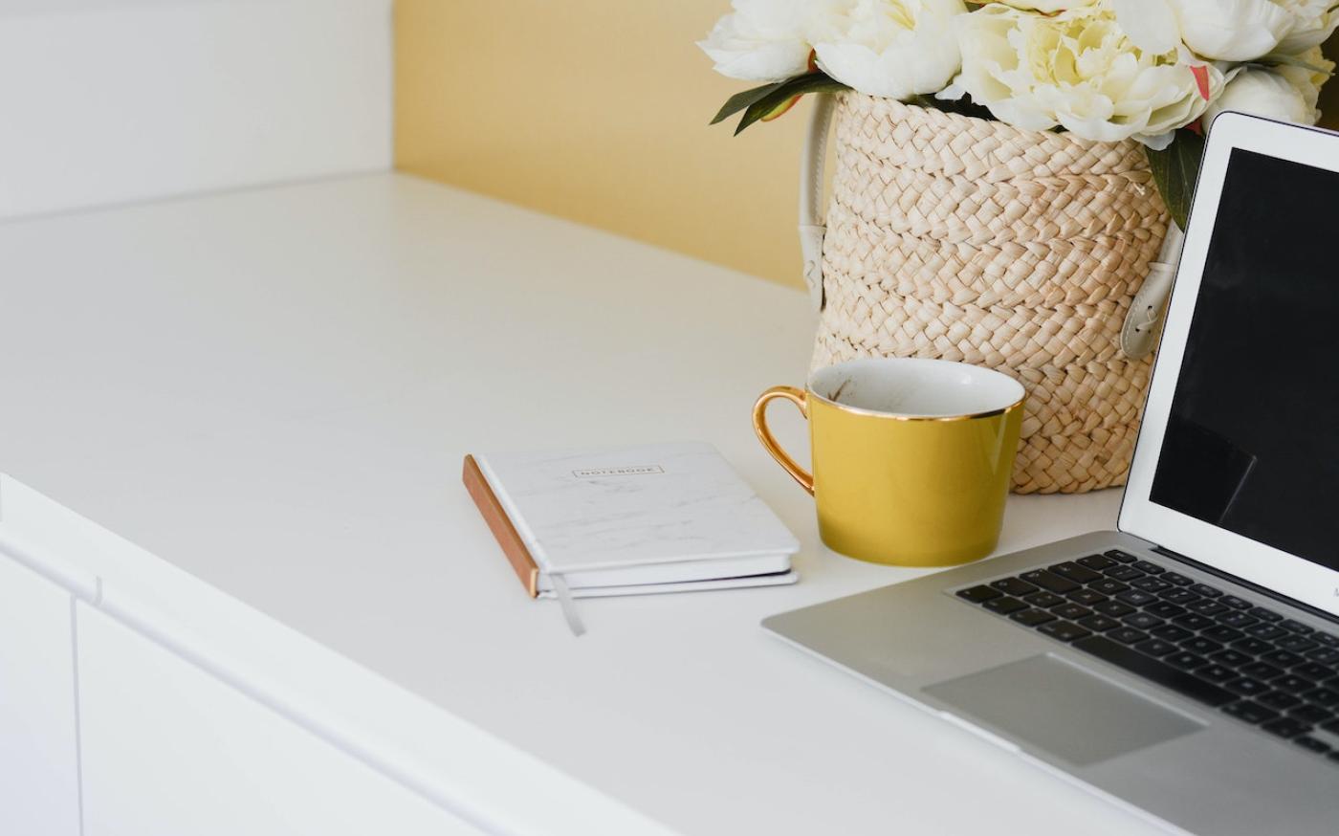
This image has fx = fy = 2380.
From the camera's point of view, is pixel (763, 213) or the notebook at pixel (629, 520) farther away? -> Pixel (763, 213) is the farther one.
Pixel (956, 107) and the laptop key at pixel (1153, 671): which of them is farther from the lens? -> Probably pixel (956, 107).
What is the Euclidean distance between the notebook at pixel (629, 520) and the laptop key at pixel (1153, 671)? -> Best guess: 241mm.
